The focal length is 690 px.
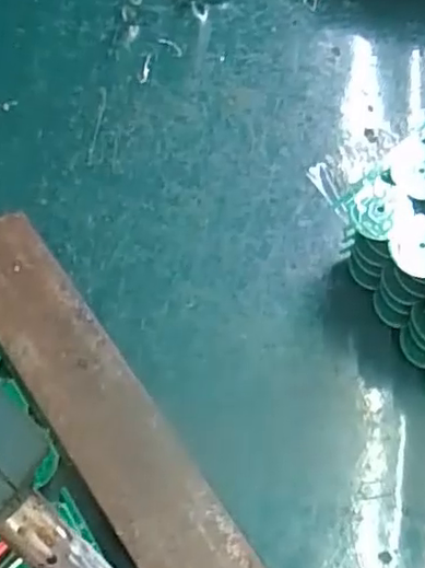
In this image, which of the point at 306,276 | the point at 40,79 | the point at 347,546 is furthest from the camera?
the point at 40,79

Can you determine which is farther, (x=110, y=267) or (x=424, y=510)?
(x=110, y=267)

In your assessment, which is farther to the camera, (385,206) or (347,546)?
(347,546)

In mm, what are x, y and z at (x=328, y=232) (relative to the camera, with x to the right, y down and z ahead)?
(50, -22, 296)

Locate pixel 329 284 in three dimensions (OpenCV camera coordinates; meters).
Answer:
(0.049, 0.000, 0.288)

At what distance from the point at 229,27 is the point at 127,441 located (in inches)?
7.96

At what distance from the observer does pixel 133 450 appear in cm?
25.3

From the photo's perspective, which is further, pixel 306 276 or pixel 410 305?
pixel 306 276

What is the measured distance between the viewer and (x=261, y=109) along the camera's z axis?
317 mm

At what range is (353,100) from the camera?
317 mm

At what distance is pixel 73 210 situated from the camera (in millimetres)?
301

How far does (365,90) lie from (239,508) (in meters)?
0.19

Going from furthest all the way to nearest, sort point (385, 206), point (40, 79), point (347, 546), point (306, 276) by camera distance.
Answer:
point (40, 79), point (306, 276), point (347, 546), point (385, 206)

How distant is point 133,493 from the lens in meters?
0.25

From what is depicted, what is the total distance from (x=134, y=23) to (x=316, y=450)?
218 mm

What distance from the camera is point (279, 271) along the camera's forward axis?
28.9 cm

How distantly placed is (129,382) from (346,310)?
9.2 centimetres

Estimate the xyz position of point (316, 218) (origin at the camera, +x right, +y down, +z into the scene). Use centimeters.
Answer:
(4.5, -2.9, 29.9)

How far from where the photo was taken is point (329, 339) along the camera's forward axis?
0.28 m

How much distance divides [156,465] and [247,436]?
0.123ft

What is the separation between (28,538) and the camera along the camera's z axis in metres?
0.17

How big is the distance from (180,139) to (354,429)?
0.479 feet

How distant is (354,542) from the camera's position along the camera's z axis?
10.05 inches
